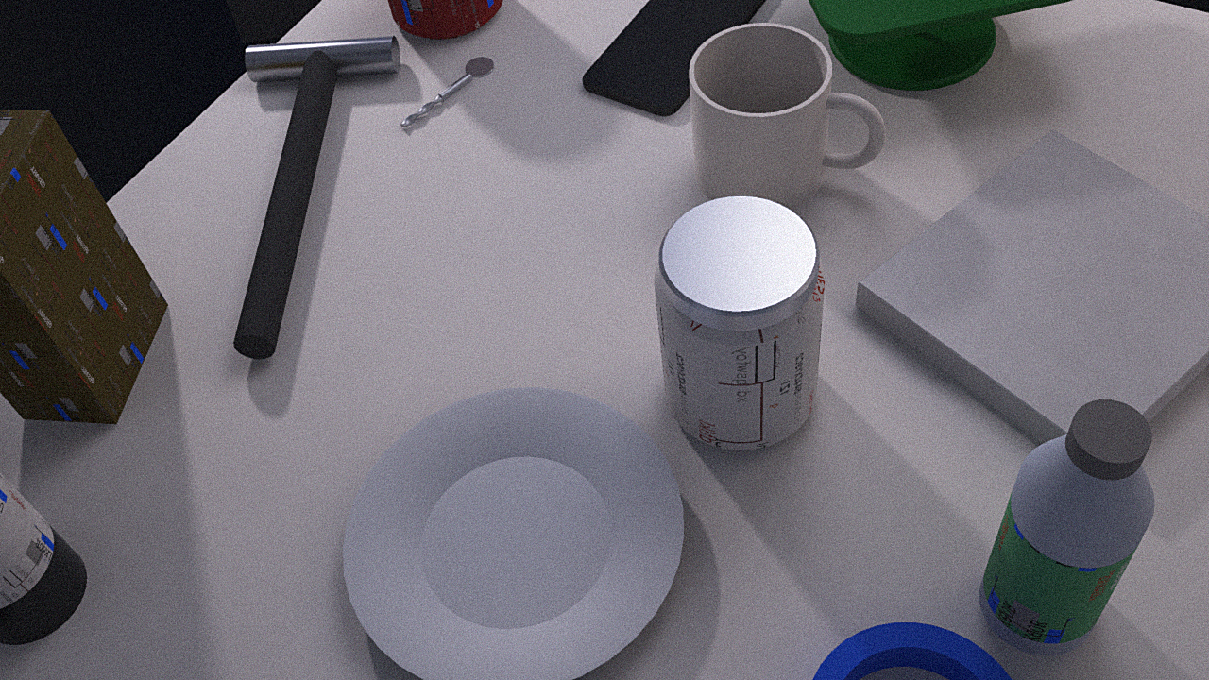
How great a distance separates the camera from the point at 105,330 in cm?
70.7

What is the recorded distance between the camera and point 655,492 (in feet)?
2.114

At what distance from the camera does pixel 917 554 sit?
62.2cm

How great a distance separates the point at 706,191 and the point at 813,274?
21.3 centimetres

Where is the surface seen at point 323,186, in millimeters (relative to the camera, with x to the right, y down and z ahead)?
(-194, -106, 832)

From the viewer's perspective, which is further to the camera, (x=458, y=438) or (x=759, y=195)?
(x=759, y=195)

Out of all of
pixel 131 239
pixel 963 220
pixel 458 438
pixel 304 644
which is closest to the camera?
pixel 304 644

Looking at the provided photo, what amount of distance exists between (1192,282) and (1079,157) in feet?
0.368

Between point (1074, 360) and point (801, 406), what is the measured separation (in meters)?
0.153

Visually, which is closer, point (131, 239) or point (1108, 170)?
point (1108, 170)

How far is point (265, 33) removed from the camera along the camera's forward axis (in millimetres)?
1912

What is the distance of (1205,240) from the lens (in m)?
0.701

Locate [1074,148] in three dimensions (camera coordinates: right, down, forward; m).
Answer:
(0.295, -0.120, 0.755)

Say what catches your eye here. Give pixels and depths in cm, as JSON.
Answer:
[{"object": "plate", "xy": [513, 538], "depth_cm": 64.7}]

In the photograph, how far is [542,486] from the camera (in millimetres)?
664

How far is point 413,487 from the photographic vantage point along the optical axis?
0.665 metres

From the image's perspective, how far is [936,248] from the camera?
717mm

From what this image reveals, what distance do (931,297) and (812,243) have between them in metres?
0.133
